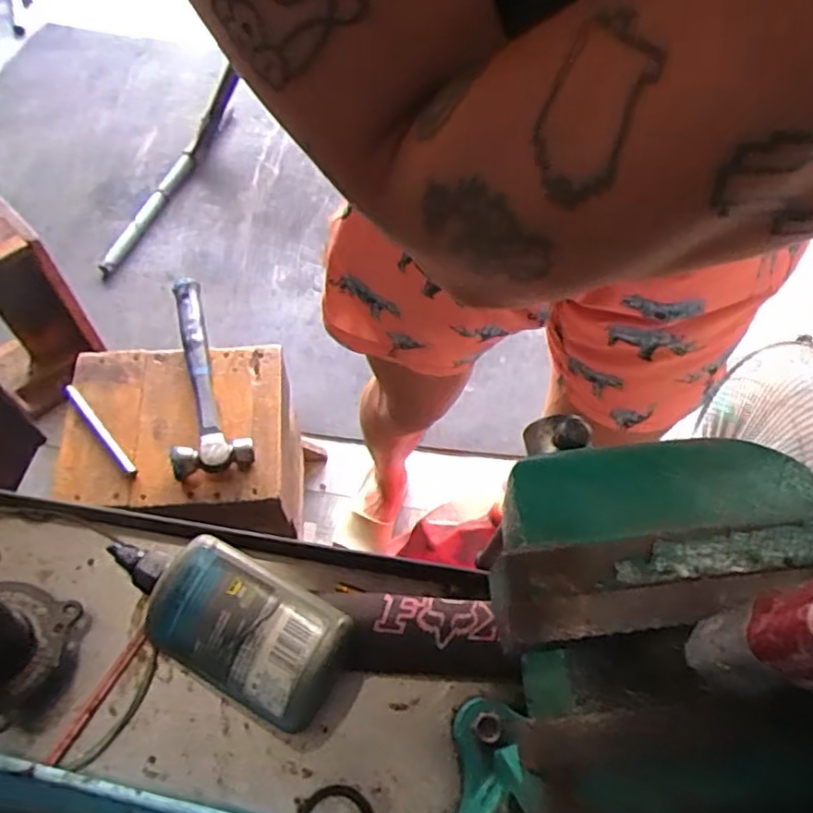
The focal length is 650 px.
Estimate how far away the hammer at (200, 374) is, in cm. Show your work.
Edges: (183, 279), (215, 474)
Real size parallel to the image plane ≈ 29.0 cm
Size in pixels = √((215 - 183)² + (474 - 279)²) = 198 px
Distance from the camera = focal length · real size / size in pixels = 650 · 29.0 / 198 = 95.2 cm
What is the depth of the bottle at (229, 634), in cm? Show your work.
Edges: (108, 549), (335, 681)
Real size parallel to the image plane ≈ 13.8 cm
Size in pixels = √((335 - 108)² + (681 - 549)²) = 263 px
Distance from the camera = focal length · real size / size in pixels = 650 · 13.8 / 263 = 34.1 cm
